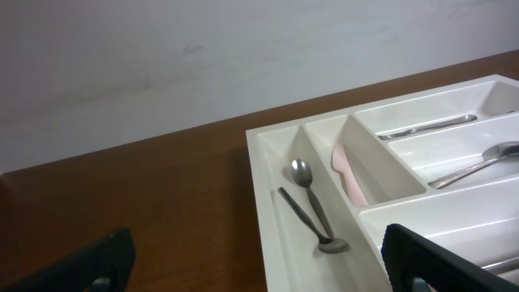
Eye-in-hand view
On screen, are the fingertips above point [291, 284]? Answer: yes
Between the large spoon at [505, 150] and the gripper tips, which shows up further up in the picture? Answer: the large spoon at [505, 150]
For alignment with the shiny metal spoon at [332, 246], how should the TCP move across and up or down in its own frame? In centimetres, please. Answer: right 7.5 cm, down 13.9 cm
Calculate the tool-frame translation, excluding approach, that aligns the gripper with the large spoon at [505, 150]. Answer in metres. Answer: right 0.322 m, down 0.083 m
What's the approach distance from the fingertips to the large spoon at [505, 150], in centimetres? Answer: 23.5 cm
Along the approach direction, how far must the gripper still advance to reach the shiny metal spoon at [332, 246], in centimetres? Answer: 12.7 cm
